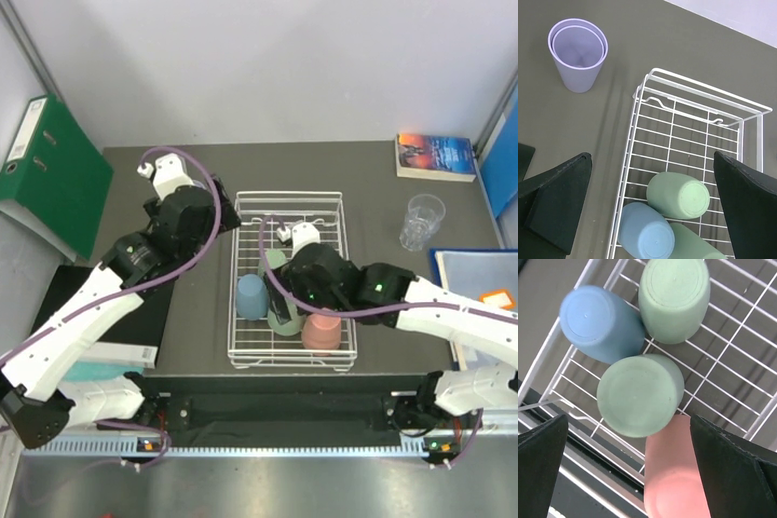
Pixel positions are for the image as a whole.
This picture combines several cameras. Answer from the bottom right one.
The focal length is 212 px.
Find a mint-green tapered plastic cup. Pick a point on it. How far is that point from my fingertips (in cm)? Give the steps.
Where the fingertips would meet: at (628, 418), depth ≈ 14.9 cm
Mint-green tapered plastic cup: at (639, 394), depth ≈ 15.2 cm
Forward = object depth − fingertip depth = 15.2 − 14.9 = 0.3 cm
Right of the fingertips ≈ 0.8 cm
Down from the fingertips ≈ -1.7 cm
Straight-line distance = √(forward² + right² + down²) = √(0.3² + 0.8² + (-1.7)²) = 1.9 cm
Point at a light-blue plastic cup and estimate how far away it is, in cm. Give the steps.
Location: (599, 324)
Opposite edges: (585, 353), (618, 296)
Size in pixels = √((618 − 585)² + (353 − 296)²) = 66 px
True size ≈ 6.1 cm
Depth = focal length × true size ÷ size in pixels = 212 × 6.1 ÷ 66 = 19.6 cm
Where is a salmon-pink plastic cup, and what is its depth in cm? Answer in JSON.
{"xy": [677, 475], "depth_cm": 15.1}
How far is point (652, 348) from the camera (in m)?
0.318
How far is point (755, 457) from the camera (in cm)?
7.7
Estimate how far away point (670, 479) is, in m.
0.153
